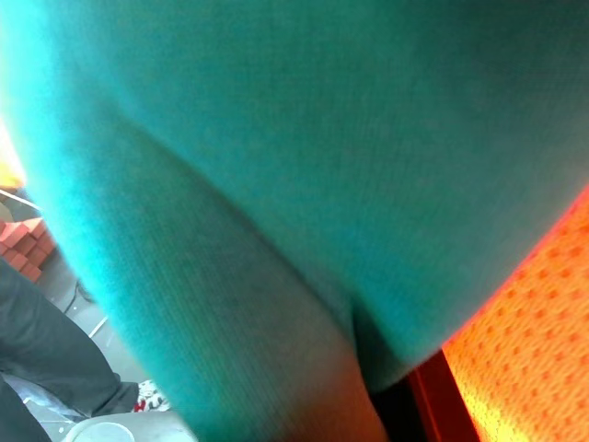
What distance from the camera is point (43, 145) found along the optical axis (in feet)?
0.169

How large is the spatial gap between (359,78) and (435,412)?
58 millimetres

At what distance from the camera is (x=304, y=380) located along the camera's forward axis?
0.181 ft

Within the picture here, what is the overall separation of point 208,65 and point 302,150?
0.057 ft

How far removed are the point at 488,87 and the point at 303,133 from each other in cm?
2.9

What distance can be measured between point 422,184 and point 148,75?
4.4 cm

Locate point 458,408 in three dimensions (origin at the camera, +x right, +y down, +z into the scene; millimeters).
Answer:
(31, 35, 66)

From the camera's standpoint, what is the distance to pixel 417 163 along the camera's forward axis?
56mm

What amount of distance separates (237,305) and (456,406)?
46mm

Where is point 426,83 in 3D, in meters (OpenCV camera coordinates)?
(0.020, -0.020, 0.053)

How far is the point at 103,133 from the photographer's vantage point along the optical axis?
5.0 centimetres

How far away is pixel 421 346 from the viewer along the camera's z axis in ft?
0.218

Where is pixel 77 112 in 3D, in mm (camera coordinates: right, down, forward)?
(-29, -15, 50)

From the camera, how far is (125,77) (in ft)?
0.160

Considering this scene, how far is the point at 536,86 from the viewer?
0.056 meters

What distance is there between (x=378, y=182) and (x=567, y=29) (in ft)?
0.127

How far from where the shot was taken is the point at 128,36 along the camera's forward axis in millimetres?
48

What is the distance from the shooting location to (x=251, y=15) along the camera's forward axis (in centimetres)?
4.8
